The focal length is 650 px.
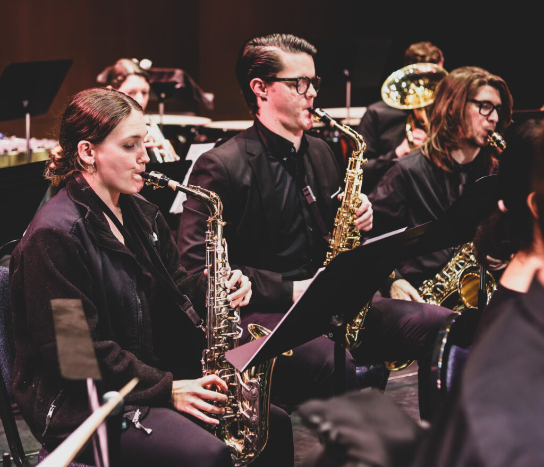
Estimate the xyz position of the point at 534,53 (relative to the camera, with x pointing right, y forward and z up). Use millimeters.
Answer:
(2588, 6379, 1775)

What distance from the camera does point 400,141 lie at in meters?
4.94

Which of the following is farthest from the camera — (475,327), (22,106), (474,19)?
(474,19)

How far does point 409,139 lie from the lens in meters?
4.36

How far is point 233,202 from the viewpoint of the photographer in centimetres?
277

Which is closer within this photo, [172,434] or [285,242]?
[172,434]

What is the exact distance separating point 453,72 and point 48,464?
312 centimetres

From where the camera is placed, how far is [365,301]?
214 centimetres

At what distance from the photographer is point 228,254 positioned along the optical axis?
2.80 m

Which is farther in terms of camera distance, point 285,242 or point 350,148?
point 350,148

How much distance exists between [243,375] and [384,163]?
2.77 m

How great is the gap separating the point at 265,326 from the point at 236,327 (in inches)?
11.8

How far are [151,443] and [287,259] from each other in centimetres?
119

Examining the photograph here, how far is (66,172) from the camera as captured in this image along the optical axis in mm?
2119

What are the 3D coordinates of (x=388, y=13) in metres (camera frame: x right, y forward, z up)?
(1.31, 7.30, 2.49)

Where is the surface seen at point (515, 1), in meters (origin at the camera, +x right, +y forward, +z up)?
(2.42, 6.44, 2.31)

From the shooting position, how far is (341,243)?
9.39 feet

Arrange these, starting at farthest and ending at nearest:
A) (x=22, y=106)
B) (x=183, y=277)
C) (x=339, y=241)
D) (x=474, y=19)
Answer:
(x=474, y=19)
(x=22, y=106)
(x=339, y=241)
(x=183, y=277)

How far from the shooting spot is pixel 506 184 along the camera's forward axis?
1729mm

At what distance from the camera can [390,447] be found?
85 centimetres

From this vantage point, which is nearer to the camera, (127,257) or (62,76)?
(127,257)

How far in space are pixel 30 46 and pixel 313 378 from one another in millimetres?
6349

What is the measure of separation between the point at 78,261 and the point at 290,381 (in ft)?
3.33
